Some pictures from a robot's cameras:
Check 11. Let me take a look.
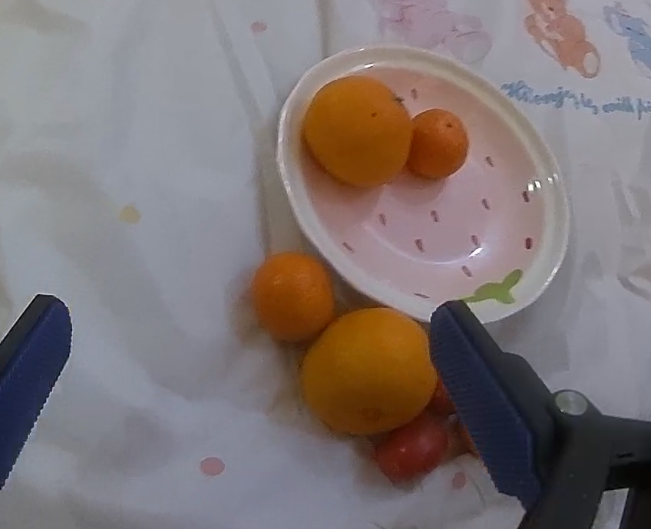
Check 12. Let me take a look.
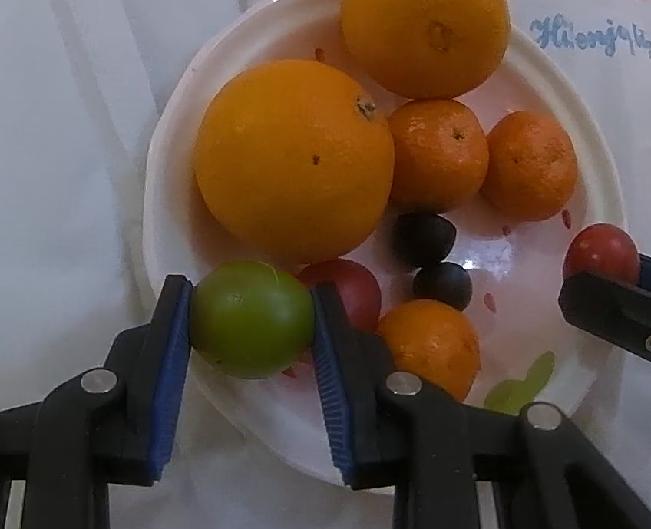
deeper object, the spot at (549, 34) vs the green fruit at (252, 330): the spot at (549, 34)
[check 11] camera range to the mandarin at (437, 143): 278 millimeters
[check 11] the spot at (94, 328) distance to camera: 196 millimeters
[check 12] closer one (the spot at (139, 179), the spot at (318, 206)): the spot at (318, 206)
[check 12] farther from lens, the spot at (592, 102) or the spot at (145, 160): the spot at (592, 102)
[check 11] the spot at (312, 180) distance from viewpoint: 263 millimeters
